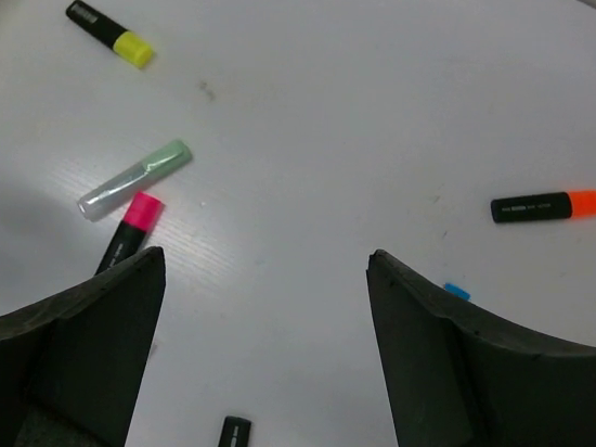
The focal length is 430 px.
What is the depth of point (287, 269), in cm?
40.9
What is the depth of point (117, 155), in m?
0.429
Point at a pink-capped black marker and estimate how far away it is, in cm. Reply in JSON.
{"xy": [138, 222], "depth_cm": 40.0}
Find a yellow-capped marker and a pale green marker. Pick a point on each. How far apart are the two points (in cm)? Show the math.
Yellow-capped marker: at (121, 40), depth ≈ 44.0 cm
Pale green marker: at (171, 156), depth ≈ 41.9 cm
Gap across the image ≈ 13.6 cm
Depth gap = 44.0 - 41.9 = 2.1 cm
Straight-line distance = sqrt(gap across the image^2 + depth gap^2) = sqrt(13.6^2 + 2.1^2) = 13.8 cm
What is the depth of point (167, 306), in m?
0.399
